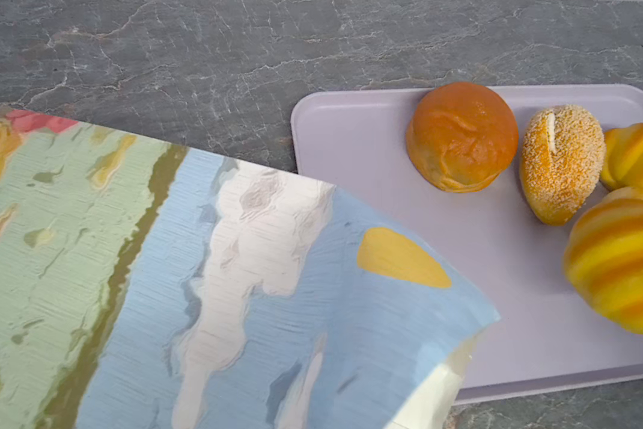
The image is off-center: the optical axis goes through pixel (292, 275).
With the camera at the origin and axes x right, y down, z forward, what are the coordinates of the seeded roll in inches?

(8.3, -3.3, 12.9)

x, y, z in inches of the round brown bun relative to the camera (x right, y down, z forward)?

(5.1, -4.2, 13.0)

